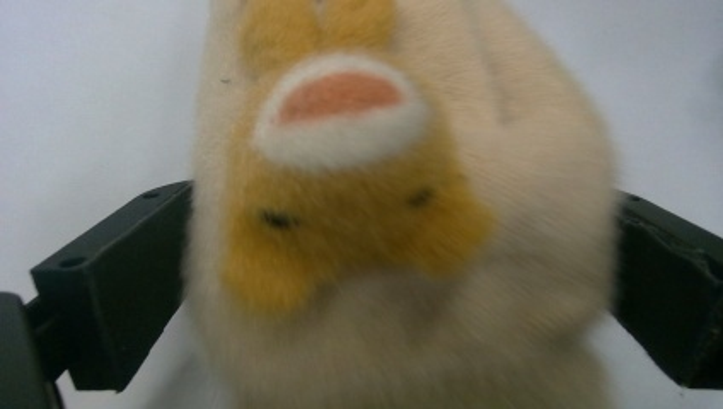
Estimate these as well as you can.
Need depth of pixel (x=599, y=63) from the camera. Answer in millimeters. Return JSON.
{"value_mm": 133}
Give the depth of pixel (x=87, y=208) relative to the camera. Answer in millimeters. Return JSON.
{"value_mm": 110}
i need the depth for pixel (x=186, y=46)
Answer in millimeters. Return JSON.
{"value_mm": 127}
